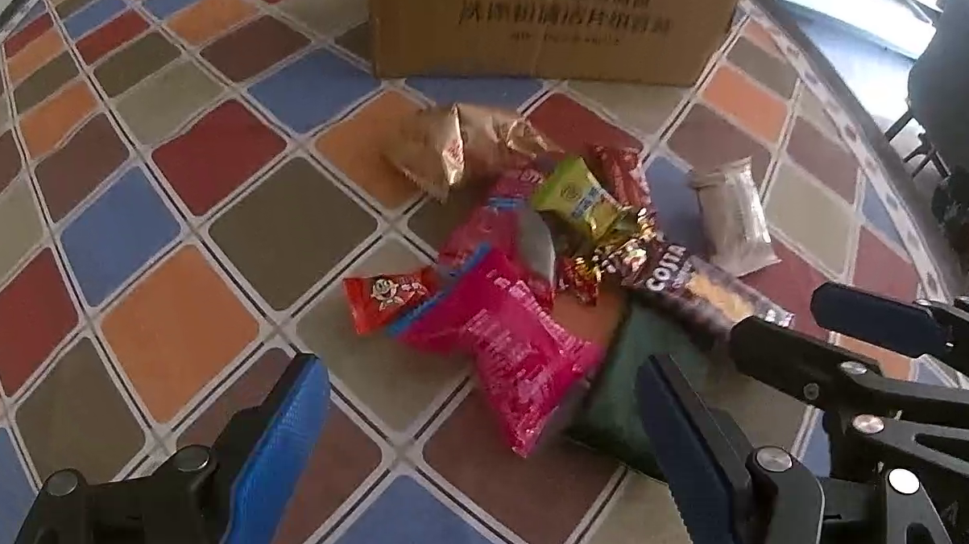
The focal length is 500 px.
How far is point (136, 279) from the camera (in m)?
0.20
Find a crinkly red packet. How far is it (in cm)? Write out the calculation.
Pixel: (377, 299)
Edge pixels: (349, 306), (431, 295)
Apparent size = √((431 − 349)² + (306 − 295)²) = 83 px
Physical size ≈ 3.4 cm
Depth = focal length × physical size / apparent size = 500 × 3.4 / 83 = 20.5 cm
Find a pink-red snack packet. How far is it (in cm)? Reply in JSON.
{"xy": [529, 360], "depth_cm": 17.5}
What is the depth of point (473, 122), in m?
0.23
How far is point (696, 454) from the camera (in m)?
0.08
